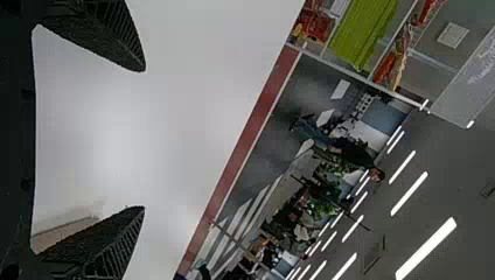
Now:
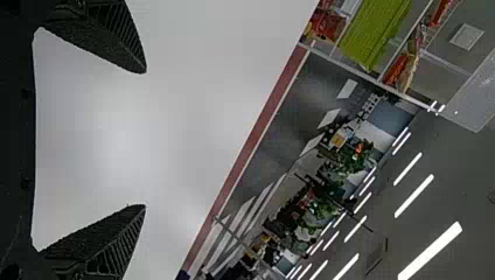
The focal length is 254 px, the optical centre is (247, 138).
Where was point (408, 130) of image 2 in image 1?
[401, 128]
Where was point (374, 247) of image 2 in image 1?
[371, 247]
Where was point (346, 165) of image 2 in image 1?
[341, 165]
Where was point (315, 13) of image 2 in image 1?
[304, 14]
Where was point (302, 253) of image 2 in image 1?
[301, 254]
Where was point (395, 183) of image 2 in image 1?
[390, 182]
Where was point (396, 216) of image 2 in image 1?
[392, 214]
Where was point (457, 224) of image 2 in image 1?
[451, 219]
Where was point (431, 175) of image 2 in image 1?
[425, 173]
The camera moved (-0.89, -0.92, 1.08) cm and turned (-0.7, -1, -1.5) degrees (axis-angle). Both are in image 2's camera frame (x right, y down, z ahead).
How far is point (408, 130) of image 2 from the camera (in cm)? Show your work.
In image 1: (401, 128)
Lens distortion: small
With the camera's turn undone = (401, 128) rotated by (0.7, 1, 1.5) degrees = (407, 129)
Parallax in x = 407 − 408 = -1 px, too small to triangulate
Depth by eye ≈ 996.4 cm
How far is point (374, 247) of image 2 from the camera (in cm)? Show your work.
In image 1: (371, 247)
Lens distortion: small
With the camera's turn undone = (371, 247) rotated by (0.7, 1, 1.5) degrees = (373, 248)
Parallax in x = 373 − 374 = -1 px, too small to triangulate
Depth by eye ≈ 558.6 cm
